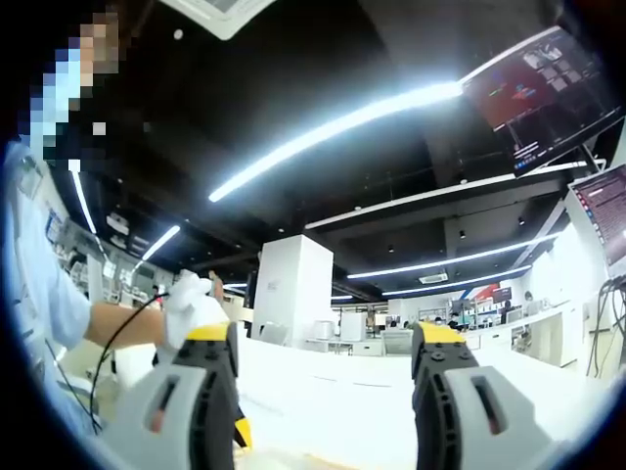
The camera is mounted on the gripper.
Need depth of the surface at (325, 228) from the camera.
The distance from the camera to the surface at (325, 228) is 3.78 metres.
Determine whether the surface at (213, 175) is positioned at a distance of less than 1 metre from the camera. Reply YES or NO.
NO
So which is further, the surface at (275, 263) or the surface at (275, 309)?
Comparing the surface at (275, 263) with the surface at (275, 309), the object at greater depth is the surface at (275, 263).
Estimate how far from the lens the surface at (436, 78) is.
The distance from the camera to the surface at (436, 78) is 1.41 metres.
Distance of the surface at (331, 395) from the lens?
The surface at (331, 395) sits 0.39 metres from the camera.
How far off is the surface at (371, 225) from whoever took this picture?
In camera coordinates, the surface at (371, 225) has a depth of 3.61 metres.
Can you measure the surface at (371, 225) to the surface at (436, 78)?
From the surface at (371, 225) to the surface at (436, 78) it is 2.64 metres.
